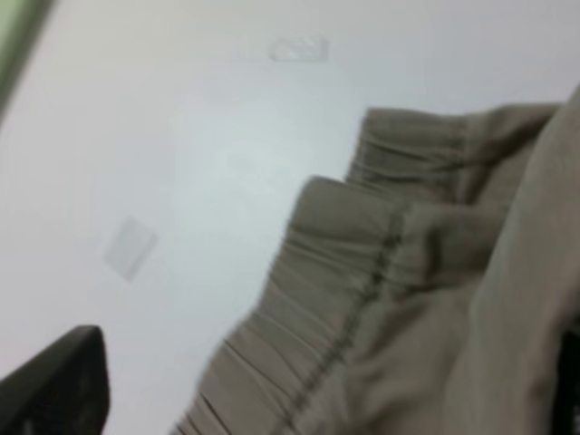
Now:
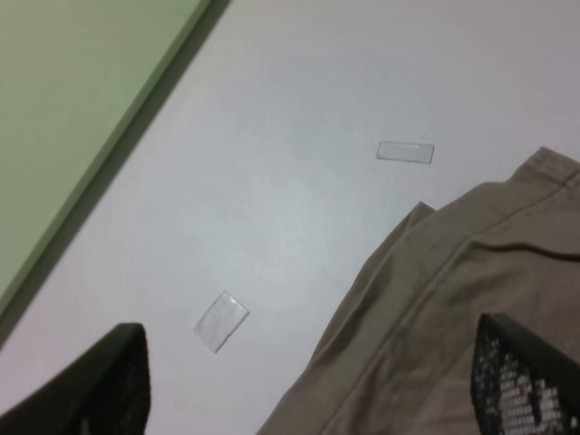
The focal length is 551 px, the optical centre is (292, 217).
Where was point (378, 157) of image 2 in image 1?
[276, 60]
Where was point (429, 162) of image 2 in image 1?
[325, 60]
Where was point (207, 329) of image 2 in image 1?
[117, 256]
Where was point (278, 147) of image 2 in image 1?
[172, 59]
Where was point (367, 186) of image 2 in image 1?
[265, 92]
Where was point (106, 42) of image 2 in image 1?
out of view
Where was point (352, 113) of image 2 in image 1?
[245, 14]
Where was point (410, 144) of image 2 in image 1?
[306, 42]
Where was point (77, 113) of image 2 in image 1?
out of view
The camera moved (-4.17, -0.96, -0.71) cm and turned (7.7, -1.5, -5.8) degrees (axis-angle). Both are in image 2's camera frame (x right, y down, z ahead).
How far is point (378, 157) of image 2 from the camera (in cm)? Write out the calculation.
Match in image 1: (276, 60)
Lens distortion: small
With the camera's turn undone = (276, 60) rotated by (-7.7, 1.5, 5.8) degrees = (302, 137)
Disparity in x = 302 - 378 = -76 px
Pixels from centre = 302 - 292 = 10 px
Depth = (focal length * move right - pixels from centre * move ahead) / disparity = (551 * (-4.17) - 10 * (-0.71)) / (-76) = (-2297.67 - (-7.1)) / (-76) = -2290.57 / (-76) = 30.1 cm
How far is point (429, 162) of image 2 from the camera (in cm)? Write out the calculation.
Match in image 1: (325, 60)
Lens distortion: small
With the camera's turn undone = (325, 60) rotated by (-7.7, 1.5, 5.8) degrees = (350, 142)
Disparity in x = 350 - 429 = -79 px
Pixels from centre = 350 - 292 = 58 px
Depth = (focal length * move right - pixels from centre * move ahead) / disparity = (551 * (-4.17) - 58 * (-0.71)) / (-79) = (-2297.67 - (-41.18)) / (-79) = -2256.49 / (-79) = 28.6 cm
